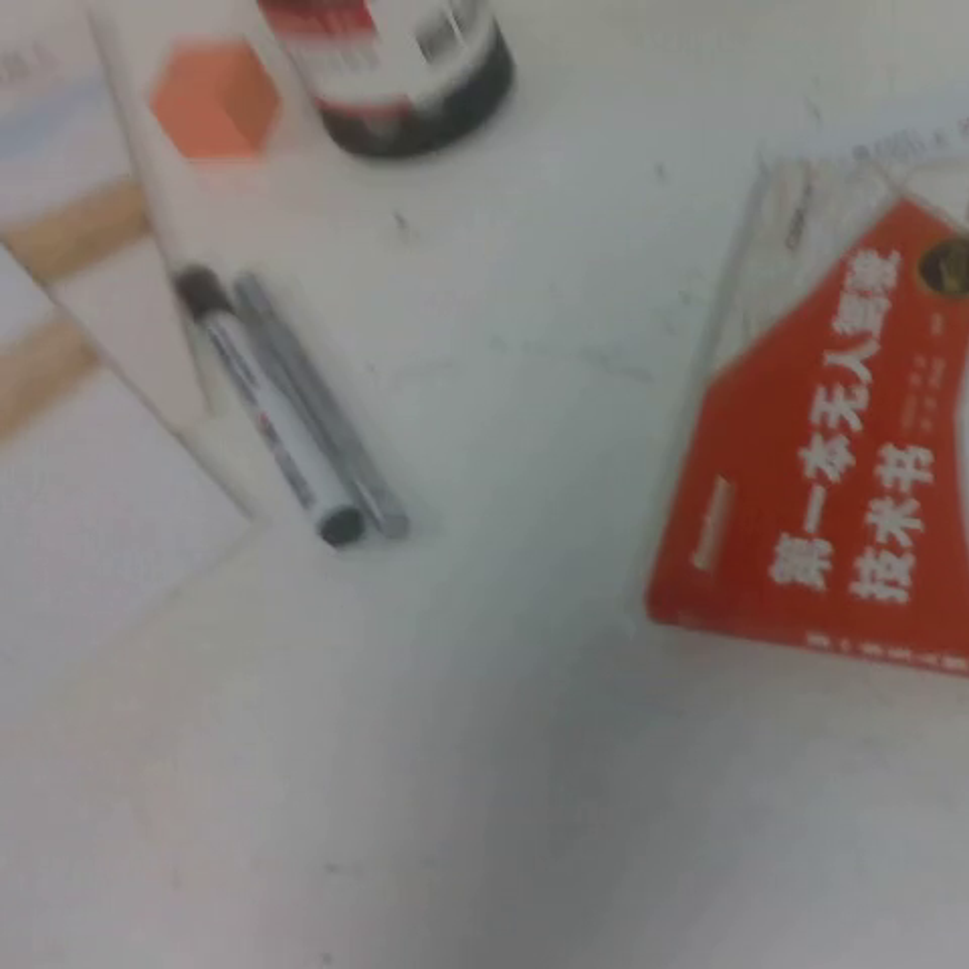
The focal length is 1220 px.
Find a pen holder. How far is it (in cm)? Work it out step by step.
Pixel: (394, 69)
Endpoints: (301, 79), (511, 79)
Apparent size = 511 - 301 = 210 px
Real size ~ 8.5 cm
Distance from the camera = focal length * real size / apparent size = 1220 * 8.5 / 210 = 49.4 cm
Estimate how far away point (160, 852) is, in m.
0.370
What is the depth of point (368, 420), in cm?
43.8
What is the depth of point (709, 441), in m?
0.376
